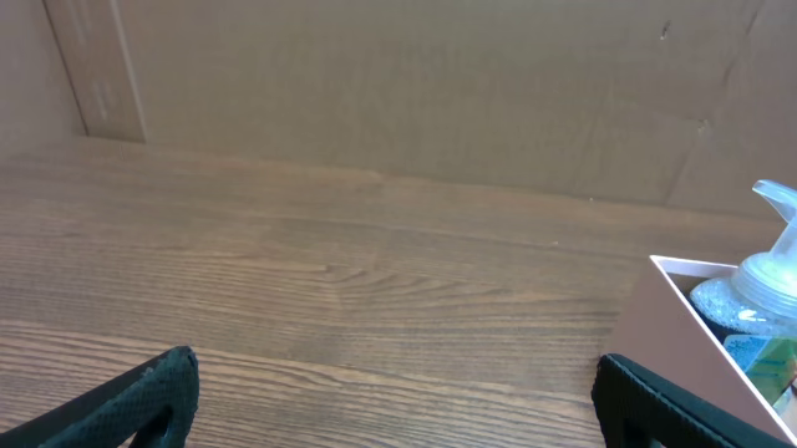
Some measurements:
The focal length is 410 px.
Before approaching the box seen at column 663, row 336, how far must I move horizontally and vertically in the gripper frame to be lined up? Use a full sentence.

To center the box seen at column 663, row 336 on the tool axis, the gripper moves 17.1 cm to the right and 10.7 cm down.

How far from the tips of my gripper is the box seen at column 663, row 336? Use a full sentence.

Right now, the box is 24.1 cm from the gripper tips.

